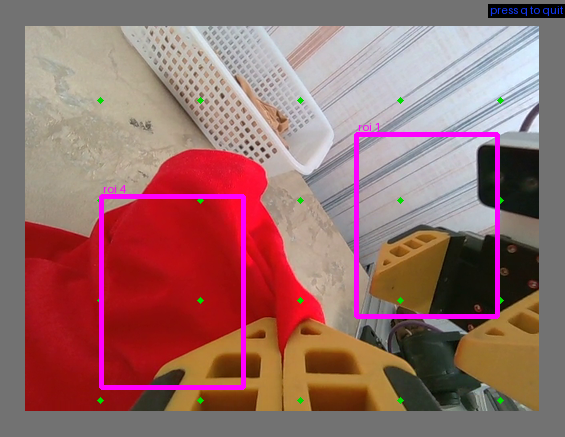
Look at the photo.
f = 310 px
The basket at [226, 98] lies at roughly 39 cm from the camera.
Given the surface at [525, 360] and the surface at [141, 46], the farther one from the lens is the surface at [141, 46].
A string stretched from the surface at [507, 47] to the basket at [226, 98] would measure 49 cm.
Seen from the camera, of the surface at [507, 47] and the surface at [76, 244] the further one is the surface at [507, 47].
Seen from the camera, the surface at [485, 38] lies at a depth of 53 cm.
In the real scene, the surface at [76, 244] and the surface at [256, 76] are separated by 47 cm, point to point.
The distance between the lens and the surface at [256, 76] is 59 cm.
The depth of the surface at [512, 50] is 52 cm.
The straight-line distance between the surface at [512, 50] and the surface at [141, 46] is 59 cm.
